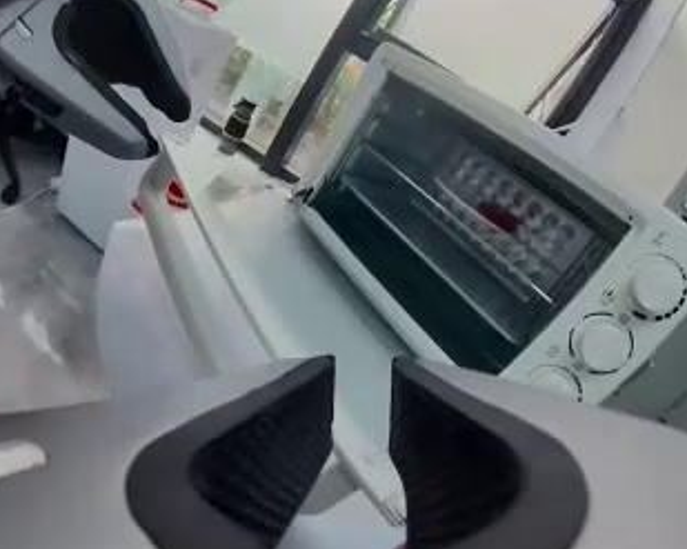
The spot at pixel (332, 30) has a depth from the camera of 1.081 meters.
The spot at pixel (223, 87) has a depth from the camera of 1.308 meters.
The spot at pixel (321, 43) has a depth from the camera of 1.116 meters.
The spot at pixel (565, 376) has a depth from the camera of 0.253 meters.
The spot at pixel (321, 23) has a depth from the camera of 1.076 meters.
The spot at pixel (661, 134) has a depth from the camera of 0.582 meters.
